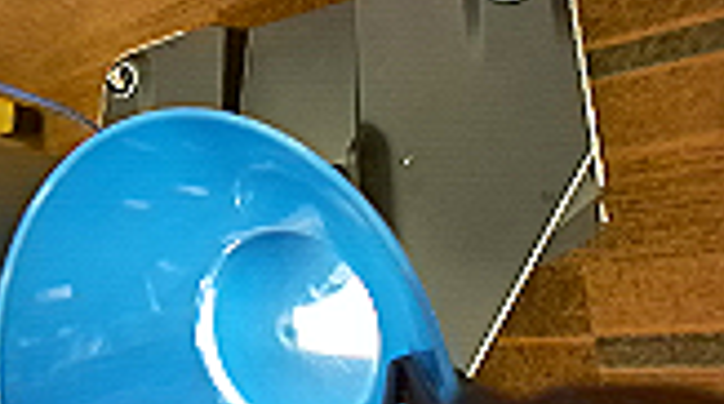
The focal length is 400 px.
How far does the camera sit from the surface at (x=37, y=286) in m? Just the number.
0.161
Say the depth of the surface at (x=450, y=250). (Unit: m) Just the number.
0.386
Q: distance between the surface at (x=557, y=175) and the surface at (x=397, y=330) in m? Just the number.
0.278
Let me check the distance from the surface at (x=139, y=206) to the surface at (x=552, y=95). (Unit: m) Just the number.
0.361
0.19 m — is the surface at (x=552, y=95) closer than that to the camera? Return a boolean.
False
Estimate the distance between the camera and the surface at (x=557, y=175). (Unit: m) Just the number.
0.362
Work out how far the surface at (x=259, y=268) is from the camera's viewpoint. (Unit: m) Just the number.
0.195
